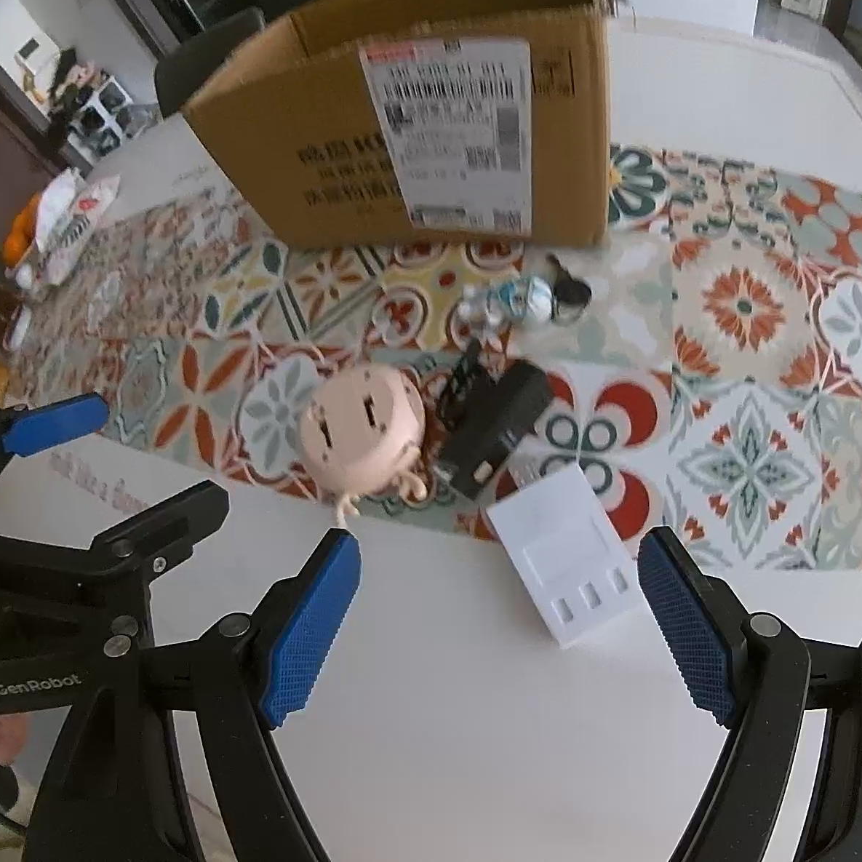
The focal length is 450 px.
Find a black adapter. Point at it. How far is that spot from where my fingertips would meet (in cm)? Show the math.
Where the fingertips would meet: at (502, 541), depth: about 12.9 cm
Black adapter: at (496, 430), depth: about 19.9 cm
Ahead = object depth - fingertip depth = 19.9 - 12.9 = 7.0 cm
Right of the fingertips: about -0.2 cm
Down from the fingertips: about -3.1 cm
Distance = sqrt(ahead^2 + right^2 + down^2) = sqrt(7.0^2 + (-0.2)^2 + (-3.1)^2) = 7.7 cm
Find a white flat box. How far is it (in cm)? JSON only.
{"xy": [569, 557], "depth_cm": 18.6}
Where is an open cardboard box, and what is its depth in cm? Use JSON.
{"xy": [420, 128], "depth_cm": 17.6}
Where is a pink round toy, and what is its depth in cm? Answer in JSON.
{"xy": [365, 433], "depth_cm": 20.0}
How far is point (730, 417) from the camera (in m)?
0.208
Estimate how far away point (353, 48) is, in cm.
13.2
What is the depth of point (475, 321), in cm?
24.2
